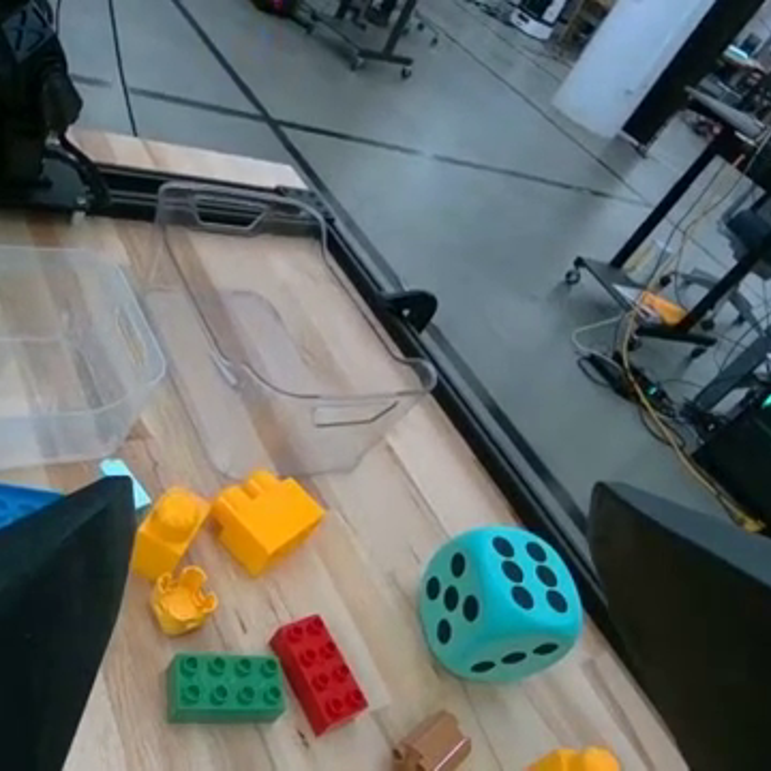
comparing the orange brick at 268,512 and the cyan die, the one that's actually smaller is the orange brick.
In this picture, the orange brick at 268,512 is positioned, with respect to the cyan die, to the left.
